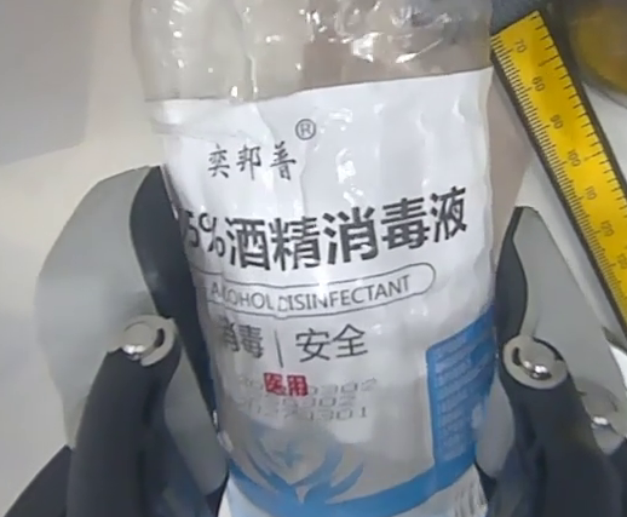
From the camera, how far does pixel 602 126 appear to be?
0.136 m

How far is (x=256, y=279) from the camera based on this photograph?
3.68 inches

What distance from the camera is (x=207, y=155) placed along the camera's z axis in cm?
9.0

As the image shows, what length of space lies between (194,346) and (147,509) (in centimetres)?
3.5

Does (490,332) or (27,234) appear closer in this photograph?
(490,332)

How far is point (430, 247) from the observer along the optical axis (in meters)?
0.092

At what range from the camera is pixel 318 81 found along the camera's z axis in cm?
8.3

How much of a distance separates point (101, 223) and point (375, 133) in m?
0.051

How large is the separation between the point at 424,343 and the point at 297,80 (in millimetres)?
46

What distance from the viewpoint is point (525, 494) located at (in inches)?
3.18

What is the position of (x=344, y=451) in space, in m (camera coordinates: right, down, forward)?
(0.005, 0.032, 0.099)

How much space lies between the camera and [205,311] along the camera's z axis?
10.4cm

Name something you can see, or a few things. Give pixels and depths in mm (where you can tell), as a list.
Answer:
- clear bottle [305, 34]
- caliper [605, 229]: 143 mm

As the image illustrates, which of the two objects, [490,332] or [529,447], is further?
[490,332]

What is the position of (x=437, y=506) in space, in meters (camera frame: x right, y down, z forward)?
(0.022, 0.044, 0.104)

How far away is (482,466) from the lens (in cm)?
10.5

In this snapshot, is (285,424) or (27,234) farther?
(27,234)
